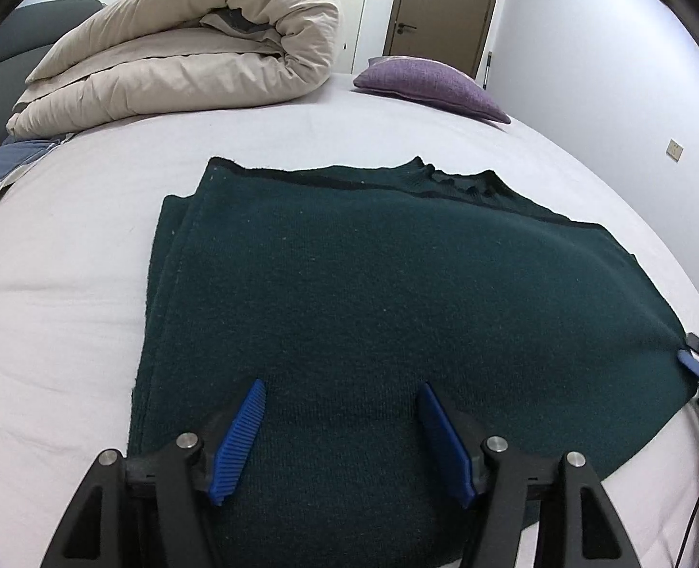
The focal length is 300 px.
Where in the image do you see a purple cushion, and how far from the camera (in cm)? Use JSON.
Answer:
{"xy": [431, 85], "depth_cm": 59.2}

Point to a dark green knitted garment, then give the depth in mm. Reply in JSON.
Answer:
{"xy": [388, 302], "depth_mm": 127}

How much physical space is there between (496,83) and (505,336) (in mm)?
2729

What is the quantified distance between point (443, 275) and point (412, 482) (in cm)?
9.6

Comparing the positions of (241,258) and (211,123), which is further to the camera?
(211,123)

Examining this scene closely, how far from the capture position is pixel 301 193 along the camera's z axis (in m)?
0.18

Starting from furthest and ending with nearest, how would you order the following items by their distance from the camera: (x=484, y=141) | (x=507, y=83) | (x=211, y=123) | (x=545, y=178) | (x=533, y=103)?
(x=507, y=83), (x=533, y=103), (x=484, y=141), (x=545, y=178), (x=211, y=123)

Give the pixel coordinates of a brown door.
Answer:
(442, 18)

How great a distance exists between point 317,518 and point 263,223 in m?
0.14

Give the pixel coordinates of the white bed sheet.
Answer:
(52, 311)

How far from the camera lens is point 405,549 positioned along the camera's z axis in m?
0.06

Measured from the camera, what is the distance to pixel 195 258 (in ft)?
0.42

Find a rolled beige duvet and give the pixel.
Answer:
[186,66]

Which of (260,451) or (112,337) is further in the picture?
(112,337)

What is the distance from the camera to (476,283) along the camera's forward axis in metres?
0.14

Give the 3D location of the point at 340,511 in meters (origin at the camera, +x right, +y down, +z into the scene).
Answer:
(-0.002, 0.071, 0.073)

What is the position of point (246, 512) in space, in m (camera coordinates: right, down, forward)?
(-0.032, 0.071, 0.067)

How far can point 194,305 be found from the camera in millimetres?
113

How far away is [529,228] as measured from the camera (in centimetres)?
19.0

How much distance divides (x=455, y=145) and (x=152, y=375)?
46.1 centimetres

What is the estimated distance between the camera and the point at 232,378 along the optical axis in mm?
98

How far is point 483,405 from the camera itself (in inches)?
4.07
